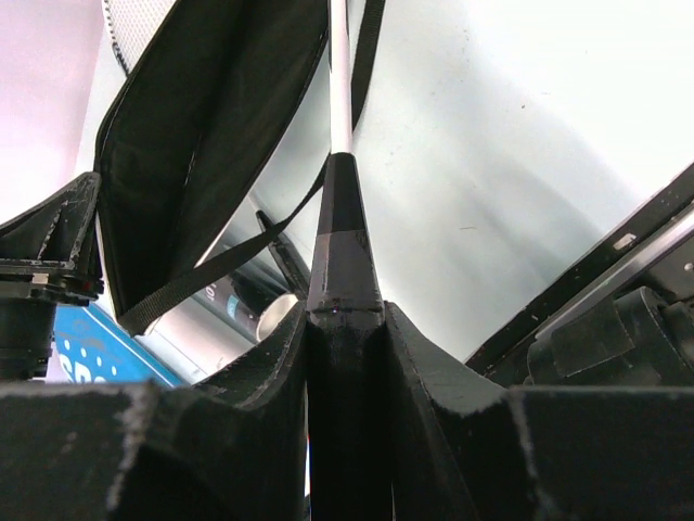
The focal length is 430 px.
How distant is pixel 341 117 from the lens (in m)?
0.15

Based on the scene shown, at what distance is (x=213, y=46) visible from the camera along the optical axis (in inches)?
14.26

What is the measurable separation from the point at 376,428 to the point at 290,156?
15.66 inches

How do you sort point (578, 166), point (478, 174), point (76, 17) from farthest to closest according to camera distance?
point (76, 17) > point (478, 174) > point (578, 166)

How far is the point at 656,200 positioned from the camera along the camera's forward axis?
29.7 centimetres

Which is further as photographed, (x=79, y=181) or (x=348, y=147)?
(x=79, y=181)

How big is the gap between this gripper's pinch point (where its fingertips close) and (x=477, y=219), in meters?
0.25

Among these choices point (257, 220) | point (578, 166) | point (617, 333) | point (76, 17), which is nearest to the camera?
point (617, 333)

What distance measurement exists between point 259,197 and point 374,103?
18.7cm

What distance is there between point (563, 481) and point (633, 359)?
20.0cm

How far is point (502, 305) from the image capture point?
36.6 centimetres

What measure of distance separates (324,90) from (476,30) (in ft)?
0.51

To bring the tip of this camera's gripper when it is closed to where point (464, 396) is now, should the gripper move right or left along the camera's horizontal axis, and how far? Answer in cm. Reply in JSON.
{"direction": "right", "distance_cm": 2.0}

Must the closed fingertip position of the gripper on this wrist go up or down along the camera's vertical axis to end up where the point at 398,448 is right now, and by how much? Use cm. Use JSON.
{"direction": "down", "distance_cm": 2.6}

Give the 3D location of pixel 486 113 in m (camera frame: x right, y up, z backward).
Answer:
(0.115, 0.119, -0.348)

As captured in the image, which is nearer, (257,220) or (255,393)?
(255,393)

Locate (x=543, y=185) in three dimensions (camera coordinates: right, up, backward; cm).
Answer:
(15.6, 5.8, -33.4)

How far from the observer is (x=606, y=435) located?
30mm

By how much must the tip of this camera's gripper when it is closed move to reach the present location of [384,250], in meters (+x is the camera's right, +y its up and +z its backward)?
(0.037, 0.024, -0.272)

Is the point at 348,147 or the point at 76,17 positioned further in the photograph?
the point at 76,17

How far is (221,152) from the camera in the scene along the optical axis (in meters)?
0.39

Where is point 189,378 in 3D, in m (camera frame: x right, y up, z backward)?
(-0.257, -0.196, -0.675)

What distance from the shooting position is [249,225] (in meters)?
0.53

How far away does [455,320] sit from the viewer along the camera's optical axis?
39.2 centimetres

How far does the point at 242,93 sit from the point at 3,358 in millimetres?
276

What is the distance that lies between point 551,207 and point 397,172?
140mm

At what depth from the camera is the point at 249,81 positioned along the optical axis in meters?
0.39
